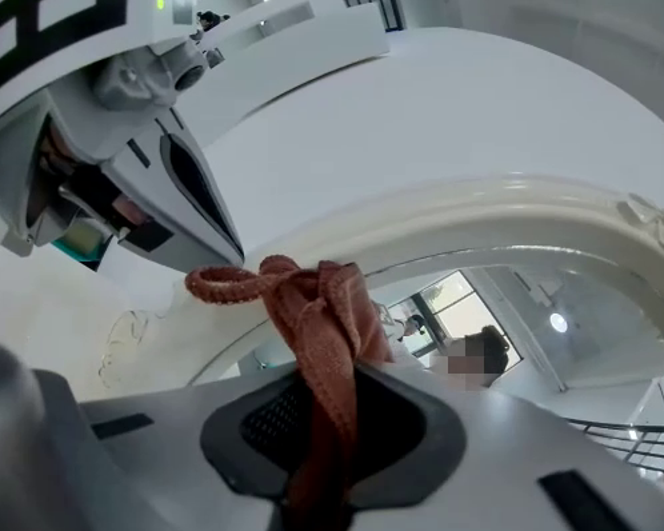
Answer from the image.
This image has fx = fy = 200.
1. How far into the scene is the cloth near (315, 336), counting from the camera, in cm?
9 cm
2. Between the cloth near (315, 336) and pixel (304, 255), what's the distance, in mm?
65 mm
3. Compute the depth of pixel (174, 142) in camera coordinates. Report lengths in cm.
8 cm
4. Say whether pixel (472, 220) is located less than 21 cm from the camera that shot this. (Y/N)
Y
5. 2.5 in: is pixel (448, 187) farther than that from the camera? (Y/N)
Y
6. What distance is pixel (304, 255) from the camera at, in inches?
6 in
